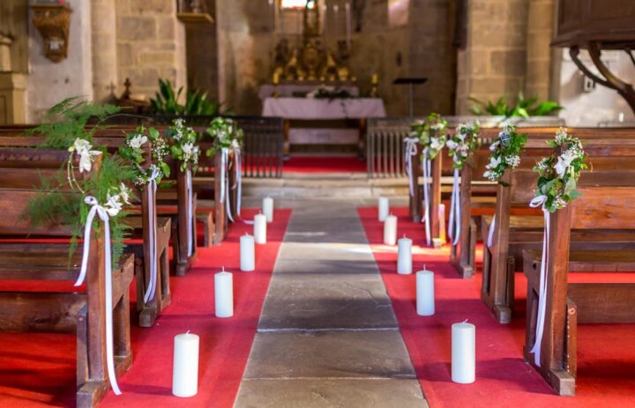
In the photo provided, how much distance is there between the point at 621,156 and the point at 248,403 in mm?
2429

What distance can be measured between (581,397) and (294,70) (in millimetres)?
12441

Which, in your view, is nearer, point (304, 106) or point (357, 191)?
point (357, 191)

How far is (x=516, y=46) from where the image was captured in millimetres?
11867

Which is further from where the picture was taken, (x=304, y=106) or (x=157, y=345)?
(x=304, y=106)

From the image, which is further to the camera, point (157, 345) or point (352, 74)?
point (352, 74)

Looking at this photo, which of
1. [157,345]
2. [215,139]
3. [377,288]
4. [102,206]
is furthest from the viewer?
[215,139]

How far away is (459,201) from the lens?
5891 millimetres

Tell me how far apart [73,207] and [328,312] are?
5.87ft

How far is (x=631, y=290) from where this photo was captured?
12.3 feet

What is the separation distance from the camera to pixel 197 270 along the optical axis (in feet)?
18.3

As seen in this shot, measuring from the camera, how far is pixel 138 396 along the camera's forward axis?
10.6ft

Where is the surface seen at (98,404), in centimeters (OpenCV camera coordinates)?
(-88, 81, 313)

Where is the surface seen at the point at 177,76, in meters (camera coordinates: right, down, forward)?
(-2.08, -1.91, 11.59)

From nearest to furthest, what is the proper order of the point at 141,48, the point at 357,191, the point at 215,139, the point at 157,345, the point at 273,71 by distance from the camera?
the point at 157,345 → the point at 215,139 → the point at 357,191 → the point at 141,48 → the point at 273,71

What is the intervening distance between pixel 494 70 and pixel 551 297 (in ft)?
29.5

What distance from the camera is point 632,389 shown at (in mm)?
3293

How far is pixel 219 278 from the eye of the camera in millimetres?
4273

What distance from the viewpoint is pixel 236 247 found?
6449 mm

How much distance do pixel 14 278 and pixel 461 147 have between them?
3184 millimetres

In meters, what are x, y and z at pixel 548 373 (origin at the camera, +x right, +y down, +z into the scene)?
(1.00, 0.74, 3.38)

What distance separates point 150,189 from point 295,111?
28.0 feet

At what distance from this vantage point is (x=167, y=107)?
34.1 ft
